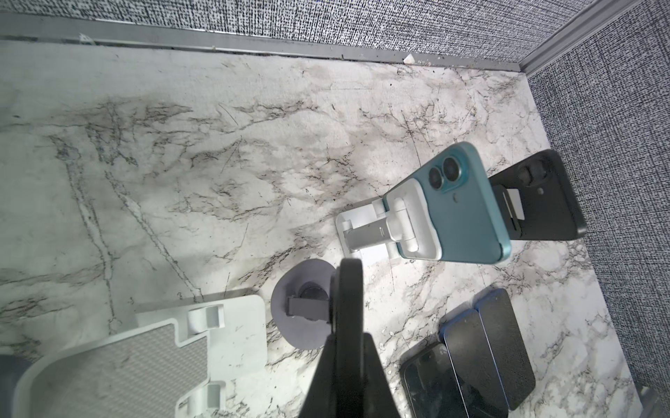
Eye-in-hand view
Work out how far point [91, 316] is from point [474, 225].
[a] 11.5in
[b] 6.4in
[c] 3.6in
[a] 11.5in
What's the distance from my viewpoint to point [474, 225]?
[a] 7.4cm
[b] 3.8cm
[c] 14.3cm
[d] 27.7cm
[c] 14.3cm
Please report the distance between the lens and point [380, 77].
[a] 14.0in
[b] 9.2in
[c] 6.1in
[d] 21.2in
[a] 14.0in
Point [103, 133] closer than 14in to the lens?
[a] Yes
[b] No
[a] Yes
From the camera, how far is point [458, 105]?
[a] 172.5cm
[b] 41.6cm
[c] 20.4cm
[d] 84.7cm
[b] 41.6cm
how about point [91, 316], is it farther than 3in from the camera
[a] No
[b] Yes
[b] Yes
